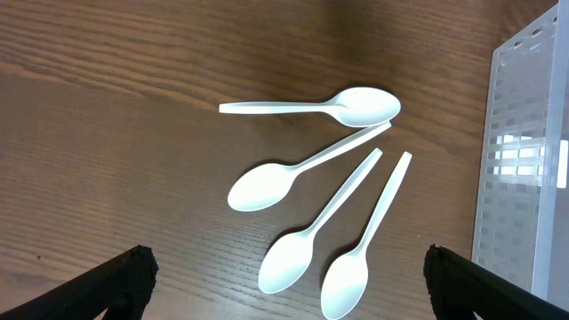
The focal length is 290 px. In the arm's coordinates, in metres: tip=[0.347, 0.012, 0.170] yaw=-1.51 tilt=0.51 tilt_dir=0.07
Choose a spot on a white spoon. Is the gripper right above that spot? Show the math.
White spoon: at (362, 107)
Spot straight below the gripper: (285, 206)
Offset right in the picture: about 0.071 m
Offset up in the picture: about 0.095 m
Picture right, in the arm's axes = (cos(yaw), sin(yaw)) = (cos(-1.51), sin(-1.51)) = (0.061, -0.998)
Picture up, in the arm's axes = (-sin(yaw), cos(yaw)) = (0.998, 0.061)
Move = offset right * picture right + offset up * picture up = 0.071 * (0.061, -0.998) + 0.095 * (0.998, 0.061) = (0.099, -0.065) m
Target = tip + move = (0.347, 0.012) + (0.099, -0.065) = (0.446, -0.053) m
Distance to move = sqrt(0.099^2 + (-0.065)^2) = 0.118 m
Lined up (within 0.02 m)? 0.118 >= 0.02, so no
